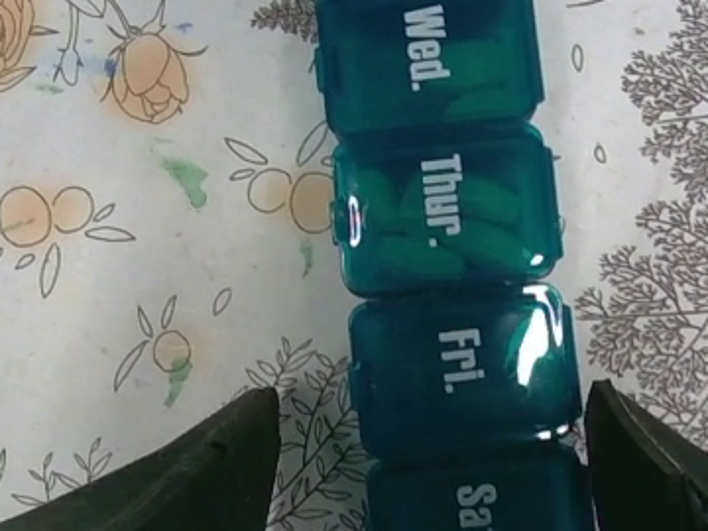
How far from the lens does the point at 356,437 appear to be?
0.522ft

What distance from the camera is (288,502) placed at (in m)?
0.159

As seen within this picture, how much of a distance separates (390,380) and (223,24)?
85mm

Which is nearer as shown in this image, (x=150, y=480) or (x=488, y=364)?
(x=150, y=480)

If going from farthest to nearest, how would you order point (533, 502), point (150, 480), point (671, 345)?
point (671, 345) > point (533, 502) > point (150, 480)

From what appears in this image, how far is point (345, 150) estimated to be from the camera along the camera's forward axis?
5.66 inches

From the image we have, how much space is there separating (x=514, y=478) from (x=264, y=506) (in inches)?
1.78

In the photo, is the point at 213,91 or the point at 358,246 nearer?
the point at 358,246

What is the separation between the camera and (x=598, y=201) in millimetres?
159

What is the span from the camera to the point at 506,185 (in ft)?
0.450

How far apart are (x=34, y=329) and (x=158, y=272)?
0.028m

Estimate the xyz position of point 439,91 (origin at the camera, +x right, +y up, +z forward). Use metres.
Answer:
(0.016, 0.031, 0.141)

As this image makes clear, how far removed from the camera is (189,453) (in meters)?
0.109

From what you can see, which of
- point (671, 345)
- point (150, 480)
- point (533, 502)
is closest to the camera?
point (150, 480)

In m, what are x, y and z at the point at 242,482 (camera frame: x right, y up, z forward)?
(-0.018, -0.035, 0.124)

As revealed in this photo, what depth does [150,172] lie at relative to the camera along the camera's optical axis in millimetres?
168

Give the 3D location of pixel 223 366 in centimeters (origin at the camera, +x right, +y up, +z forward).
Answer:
(-2.7, -2.1, 16.3)

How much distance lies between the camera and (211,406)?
16.2 cm

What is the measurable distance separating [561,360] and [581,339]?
0.024m

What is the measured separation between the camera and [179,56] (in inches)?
6.70

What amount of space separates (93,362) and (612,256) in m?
0.110

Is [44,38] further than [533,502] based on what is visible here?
Yes

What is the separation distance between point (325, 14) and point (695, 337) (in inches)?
3.87
